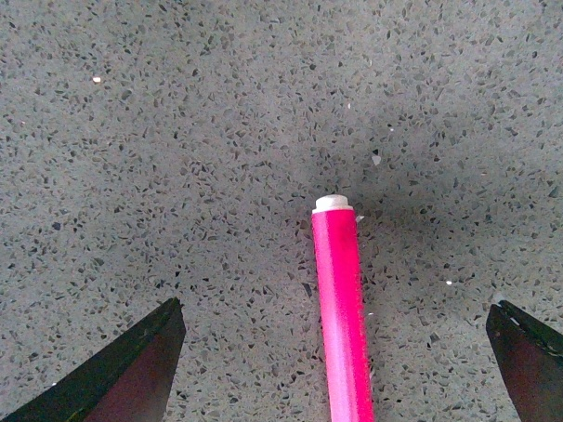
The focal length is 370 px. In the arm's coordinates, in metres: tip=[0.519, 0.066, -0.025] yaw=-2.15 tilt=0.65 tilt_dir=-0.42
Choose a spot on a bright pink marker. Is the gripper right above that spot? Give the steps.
Bright pink marker: pixel (342, 325)
Spot straight below the gripper: (329, 301)
Error right in the image ≈ 0.004 m
Error up in the image ≈ -0.008 m
Image right, in the arm's axes = (cos(yaw), sin(yaw)) = (cos(-2.15), sin(-2.15)) = (-0.547, -0.837)
Image up, in the arm's axes = (-sin(yaw), cos(yaw)) = (0.837, -0.547)
Move = error right × image right + error up × image up = 0.004 × (-0.547, -0.837) + (-0.008) × (0.837, -0.547) = (-0.009, 0.001) m
Target = tip + move = (0.519, 0.066) + (-0.009, 0.001) = (0.510, 0.067) m
Distance to move = √((-0.009)² + 0.001²) = 0.009 m
Lined up (within 0.02 m)? 0.009 < 0.02, so yes
